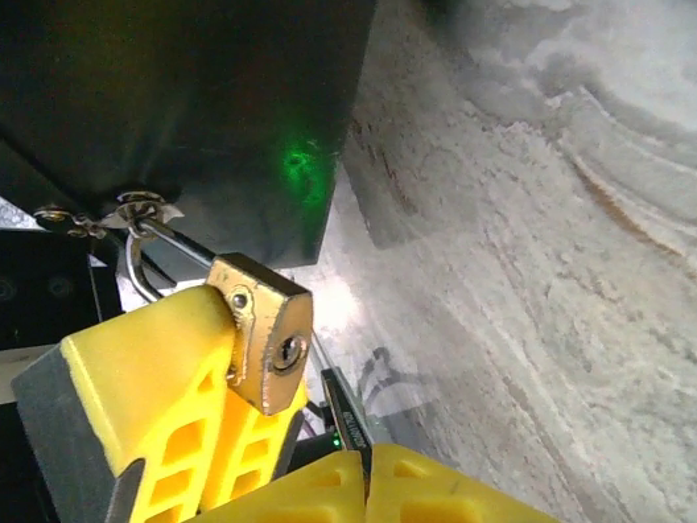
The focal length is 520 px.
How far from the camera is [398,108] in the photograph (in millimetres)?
154

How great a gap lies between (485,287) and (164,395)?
2.97 inches

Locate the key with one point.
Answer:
(346, 418)

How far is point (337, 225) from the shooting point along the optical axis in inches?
11.26

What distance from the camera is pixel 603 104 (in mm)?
73

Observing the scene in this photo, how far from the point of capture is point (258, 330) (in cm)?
11.2

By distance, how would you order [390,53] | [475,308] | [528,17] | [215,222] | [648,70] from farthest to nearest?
[215,222] → [390,53] → [475,308] → [528,17] → [648,70]

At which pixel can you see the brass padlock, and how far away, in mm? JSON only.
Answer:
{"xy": [265, 325], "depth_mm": 111}

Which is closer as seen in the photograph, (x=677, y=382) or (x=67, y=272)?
(x=677, y=382)

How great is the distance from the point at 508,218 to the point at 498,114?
21mm

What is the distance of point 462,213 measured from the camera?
0.413ft

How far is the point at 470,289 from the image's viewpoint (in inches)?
5.15

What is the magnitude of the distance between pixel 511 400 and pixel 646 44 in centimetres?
8.3

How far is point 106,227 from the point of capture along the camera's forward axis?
15.5 centimetres

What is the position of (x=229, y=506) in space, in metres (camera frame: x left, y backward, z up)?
(0.016, -0.070, -0.034)

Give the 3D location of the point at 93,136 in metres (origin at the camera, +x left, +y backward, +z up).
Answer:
(0.056, -0.114, 0.027)

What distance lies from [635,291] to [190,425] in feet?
0.307

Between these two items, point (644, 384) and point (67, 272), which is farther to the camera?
point (67, 272)

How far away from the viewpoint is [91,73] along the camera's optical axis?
0.314 ft
